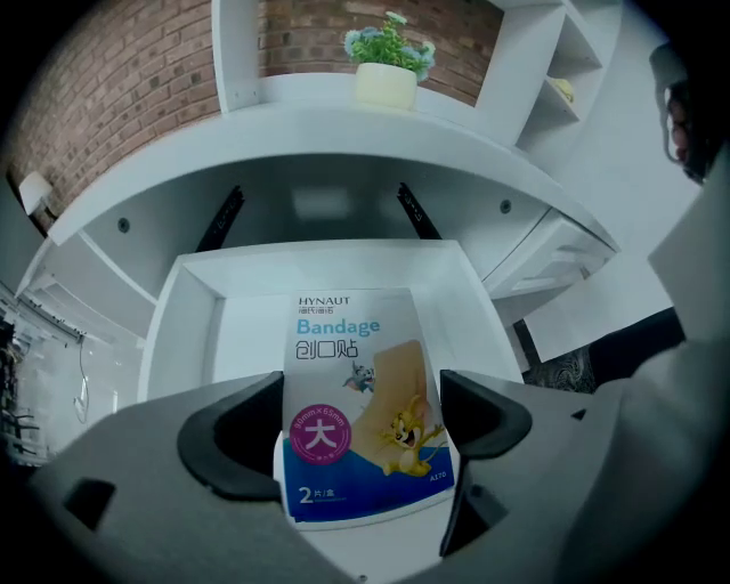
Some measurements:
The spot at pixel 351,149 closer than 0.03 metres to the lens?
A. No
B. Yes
A
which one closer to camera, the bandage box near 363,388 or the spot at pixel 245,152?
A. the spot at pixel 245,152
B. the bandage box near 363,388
A
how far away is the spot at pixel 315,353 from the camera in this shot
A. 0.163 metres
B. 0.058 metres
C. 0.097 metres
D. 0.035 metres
C
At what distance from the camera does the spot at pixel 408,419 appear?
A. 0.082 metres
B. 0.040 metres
A
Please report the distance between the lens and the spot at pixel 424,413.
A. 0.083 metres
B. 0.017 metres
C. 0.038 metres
A
